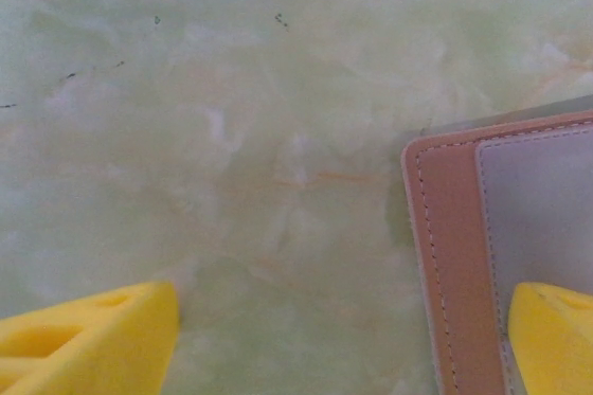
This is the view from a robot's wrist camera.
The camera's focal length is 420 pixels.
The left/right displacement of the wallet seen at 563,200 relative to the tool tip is 2.0 in to the right.
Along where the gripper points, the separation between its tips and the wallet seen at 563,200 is 0.5 in.
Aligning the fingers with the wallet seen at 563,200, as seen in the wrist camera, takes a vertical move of 0.5 in up.
